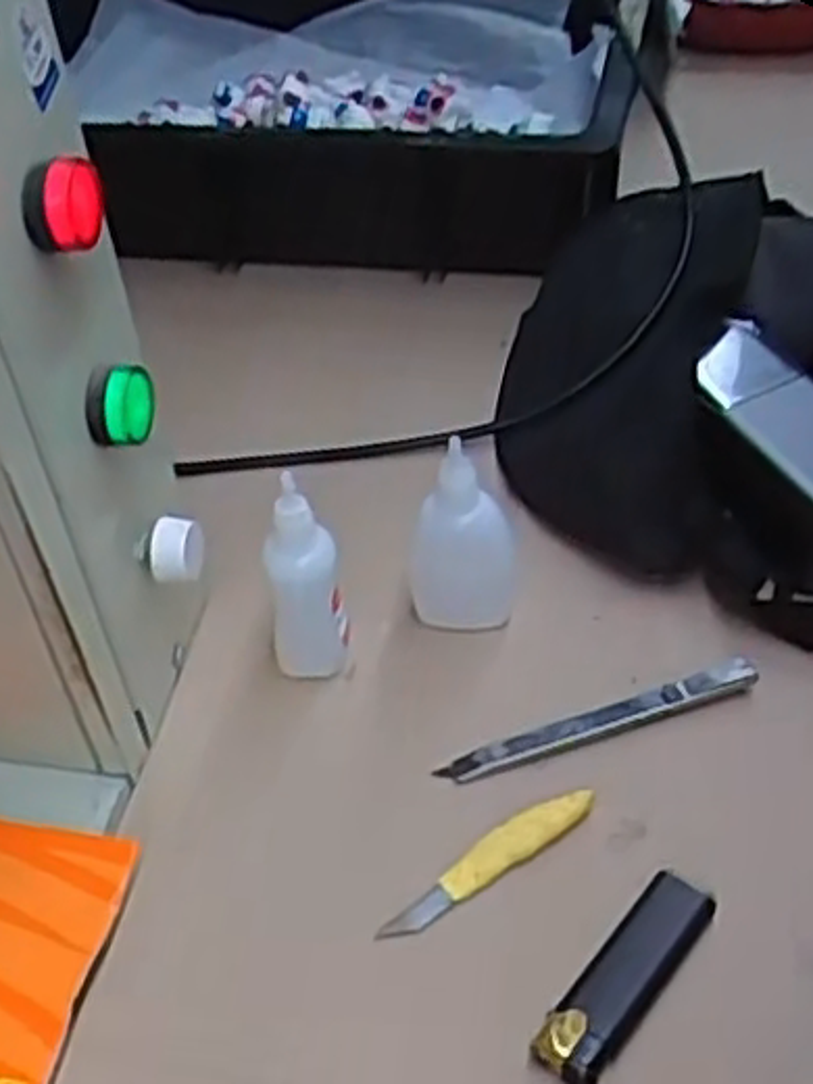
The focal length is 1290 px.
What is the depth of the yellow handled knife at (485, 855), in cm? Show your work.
Opposite edges: (375, 937), (593, 791)
Actual span across the view ≈ 9.4 cm
Span in the image = √((593 − 375)² + (937 − 791)²) = 262 px
Distance = focal length × actual span ÷ span in the image = 1290 × 9.4 ÷ 262 = 46.3 cm
